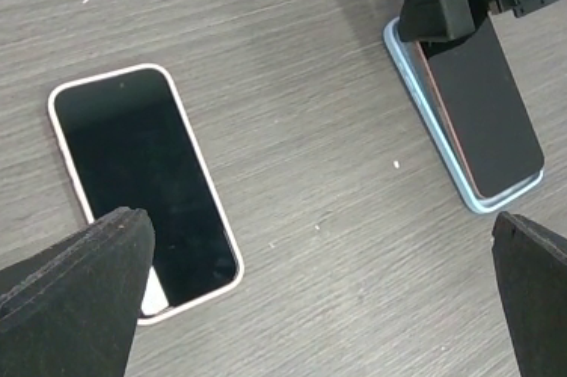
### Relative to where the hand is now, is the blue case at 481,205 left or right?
Right, that's it.

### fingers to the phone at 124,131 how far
243 mm from the fingertips.

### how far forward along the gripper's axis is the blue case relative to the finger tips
That'd be 173 mm.

